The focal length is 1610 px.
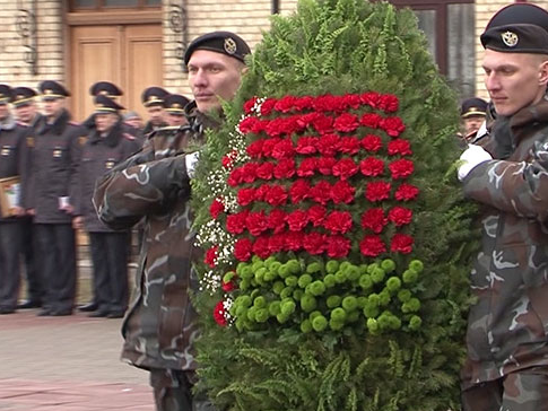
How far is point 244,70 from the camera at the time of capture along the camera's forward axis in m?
5.24

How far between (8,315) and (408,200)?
34.4 feet

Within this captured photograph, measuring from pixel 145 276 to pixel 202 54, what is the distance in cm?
80

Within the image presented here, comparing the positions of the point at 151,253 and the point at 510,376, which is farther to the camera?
the point at 151,253

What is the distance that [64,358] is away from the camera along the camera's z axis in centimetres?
1174

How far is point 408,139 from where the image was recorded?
15.6 feet

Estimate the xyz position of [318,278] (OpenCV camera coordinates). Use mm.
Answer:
(128, 211, 4677)

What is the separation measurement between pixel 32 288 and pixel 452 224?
1086 centimetres

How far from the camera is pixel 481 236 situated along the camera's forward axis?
4816 mm

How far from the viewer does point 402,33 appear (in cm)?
489

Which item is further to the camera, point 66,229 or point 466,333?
point 66,229

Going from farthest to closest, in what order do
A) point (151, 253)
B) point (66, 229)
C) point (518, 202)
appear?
1. point (66, 229)
2. point (151, 253)
3. point (518, 202)

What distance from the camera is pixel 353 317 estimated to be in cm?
467

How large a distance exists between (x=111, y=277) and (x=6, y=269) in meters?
1.15

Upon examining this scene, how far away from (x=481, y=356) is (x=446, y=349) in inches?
4.2

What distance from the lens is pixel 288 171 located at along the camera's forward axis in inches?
187

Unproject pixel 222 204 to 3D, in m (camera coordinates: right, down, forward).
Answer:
(-0.16, 0.00, 4.97)

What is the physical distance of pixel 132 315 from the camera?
569 centimetres

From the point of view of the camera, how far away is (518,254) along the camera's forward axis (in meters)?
4.75

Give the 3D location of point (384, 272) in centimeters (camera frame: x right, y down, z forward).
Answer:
(32, 19, 464)

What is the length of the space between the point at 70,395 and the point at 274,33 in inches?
210

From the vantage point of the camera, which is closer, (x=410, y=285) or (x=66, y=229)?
(x=410, y=285)

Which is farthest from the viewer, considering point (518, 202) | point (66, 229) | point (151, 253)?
point (66, 229)
